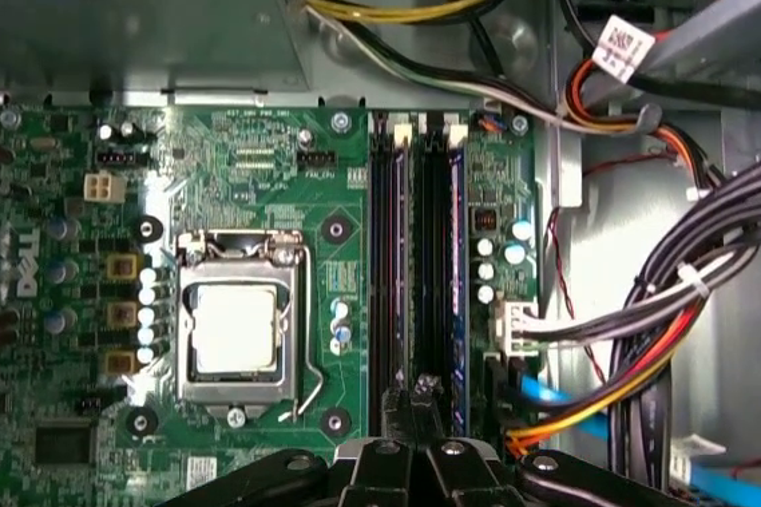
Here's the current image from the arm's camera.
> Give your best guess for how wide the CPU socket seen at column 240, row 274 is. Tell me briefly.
4.6 cm, roughly.
